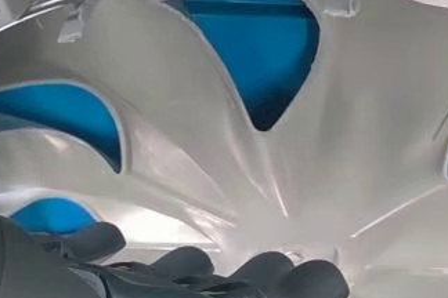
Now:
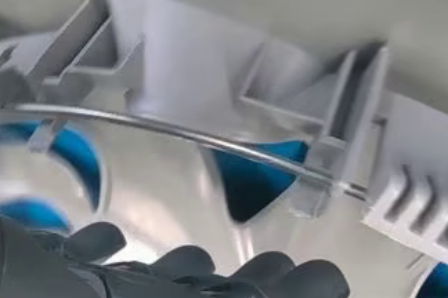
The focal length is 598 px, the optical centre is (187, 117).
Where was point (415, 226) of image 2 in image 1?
out of view
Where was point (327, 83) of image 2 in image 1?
out of view
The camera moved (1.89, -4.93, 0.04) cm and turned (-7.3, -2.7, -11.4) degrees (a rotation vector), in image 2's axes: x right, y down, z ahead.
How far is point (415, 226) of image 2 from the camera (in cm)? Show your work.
Same point in image 1: out of view, so can't triangulate
Estimated depth ~ 11.1 cm
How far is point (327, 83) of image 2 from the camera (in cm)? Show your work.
Same point in image 1: out of view, so can't triangulate
Estimated depth ~ 13.9 cm
